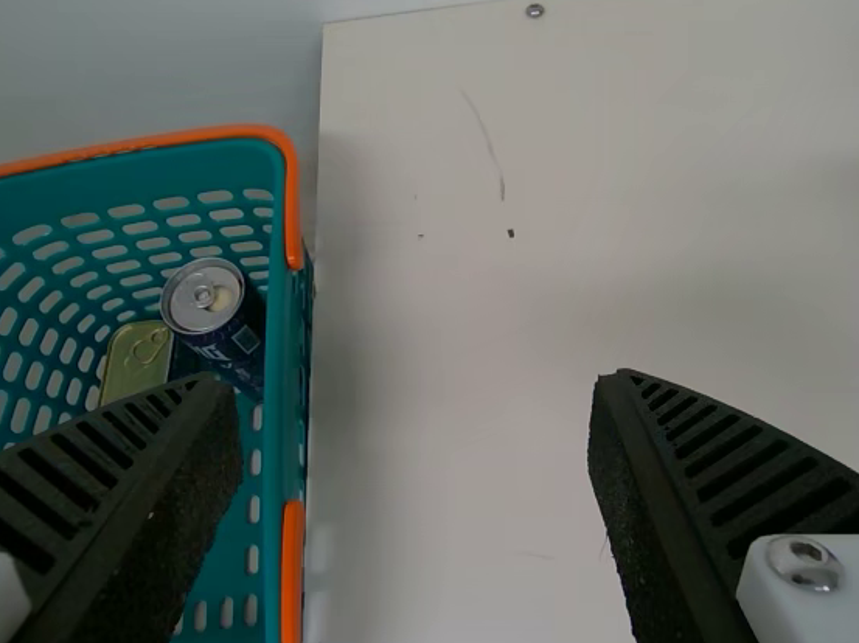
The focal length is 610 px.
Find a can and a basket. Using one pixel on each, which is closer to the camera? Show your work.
Can: pixel (215, 312), depth ~ 37.0 cm
Basket: pixel (73, 235), depth ~ 44.7 cm
Compare the depths: 37.0 < 44.7
Closer to the camera: can
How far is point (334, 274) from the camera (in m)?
0.39
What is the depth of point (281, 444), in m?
0.28
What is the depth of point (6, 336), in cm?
43.2
